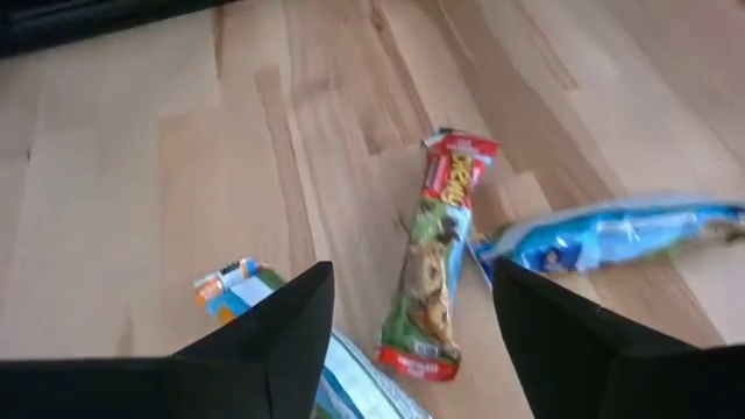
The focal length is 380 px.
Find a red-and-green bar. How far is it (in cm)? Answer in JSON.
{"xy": [437, 262], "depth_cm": 17.8}
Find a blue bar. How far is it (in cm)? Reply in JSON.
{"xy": [617, 238], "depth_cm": 17.8}
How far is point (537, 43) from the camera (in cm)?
26.2
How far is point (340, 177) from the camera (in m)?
0.229
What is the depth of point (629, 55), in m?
0.252
